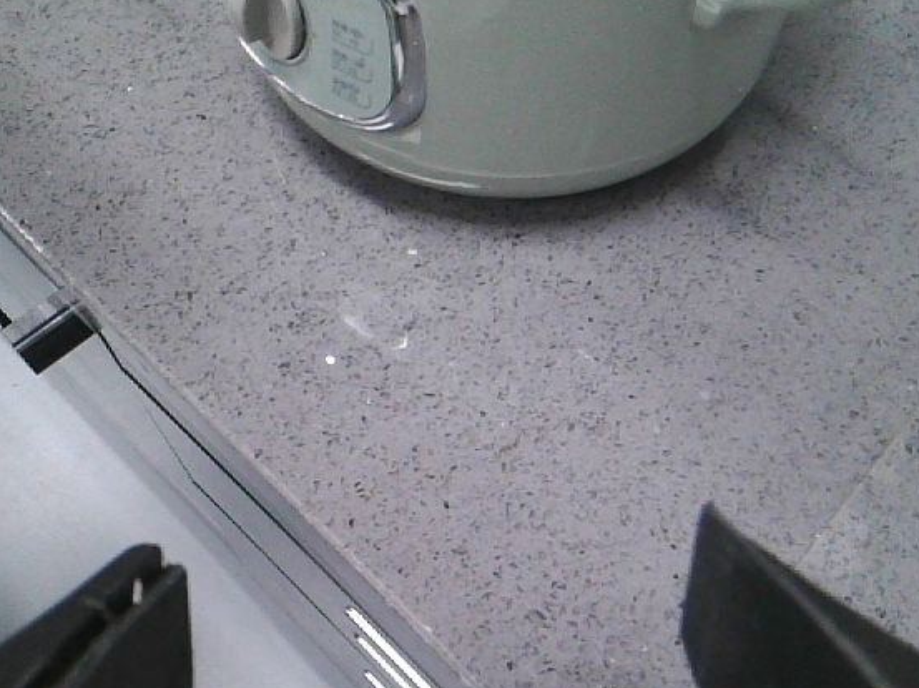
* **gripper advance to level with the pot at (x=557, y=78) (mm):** 206
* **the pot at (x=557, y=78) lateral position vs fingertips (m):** right: 0.044
